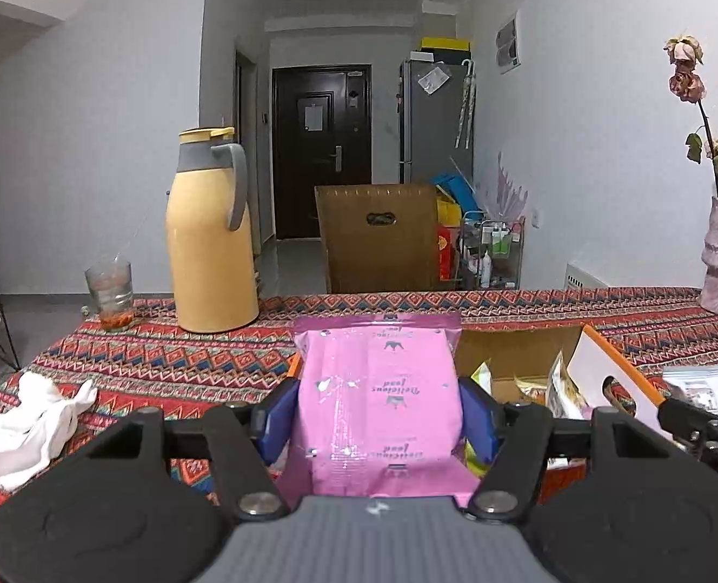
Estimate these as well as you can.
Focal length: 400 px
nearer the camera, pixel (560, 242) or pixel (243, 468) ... Pixel (243, 468)
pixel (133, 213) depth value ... 9 ft
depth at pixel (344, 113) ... 15 ft
